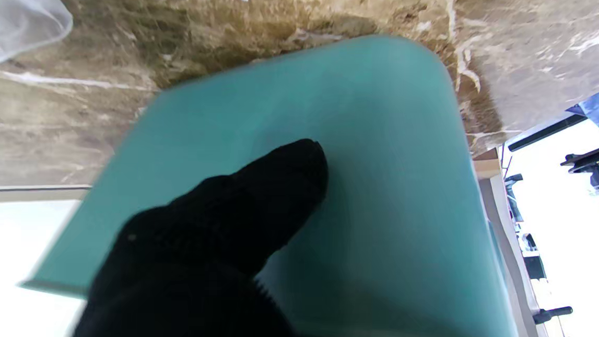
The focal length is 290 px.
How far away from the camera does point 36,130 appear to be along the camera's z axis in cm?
26.4

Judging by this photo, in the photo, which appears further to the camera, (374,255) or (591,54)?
(591,54)

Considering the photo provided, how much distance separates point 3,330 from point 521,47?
0.682 metres

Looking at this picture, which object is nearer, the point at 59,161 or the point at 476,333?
the point at 476,333

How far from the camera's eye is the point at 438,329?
0.274ft

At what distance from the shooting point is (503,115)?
31.6 cm

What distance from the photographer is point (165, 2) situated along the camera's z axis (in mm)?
151

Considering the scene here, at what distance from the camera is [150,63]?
0.194m

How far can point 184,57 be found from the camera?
19.0 centimetres

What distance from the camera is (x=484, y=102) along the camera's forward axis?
0.923 feet

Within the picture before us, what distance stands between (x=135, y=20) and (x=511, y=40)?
0.802ft

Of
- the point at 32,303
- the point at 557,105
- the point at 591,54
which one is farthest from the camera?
the point at 32,303

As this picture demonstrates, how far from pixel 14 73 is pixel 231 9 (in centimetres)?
15.7

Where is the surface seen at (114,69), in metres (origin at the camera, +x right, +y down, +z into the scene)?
(-0.124, -0.067, 0.196)

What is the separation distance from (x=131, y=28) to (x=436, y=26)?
0.604 feet

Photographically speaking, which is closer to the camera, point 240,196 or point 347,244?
point 240,196

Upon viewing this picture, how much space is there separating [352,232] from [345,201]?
0.013m

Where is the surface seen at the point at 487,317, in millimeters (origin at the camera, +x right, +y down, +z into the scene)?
(58, 46, 85)

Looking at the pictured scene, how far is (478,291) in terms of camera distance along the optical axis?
0.293 feet

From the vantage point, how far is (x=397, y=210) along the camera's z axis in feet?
0.356

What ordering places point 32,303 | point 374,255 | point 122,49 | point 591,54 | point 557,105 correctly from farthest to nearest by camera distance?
1. point 32,303
2. point 557,105
3. point 591,54
4. point 122,49
5. point 374,255

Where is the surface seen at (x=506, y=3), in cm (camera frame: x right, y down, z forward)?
(12.4, -9.9, 16.7)

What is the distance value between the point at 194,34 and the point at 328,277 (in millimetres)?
157
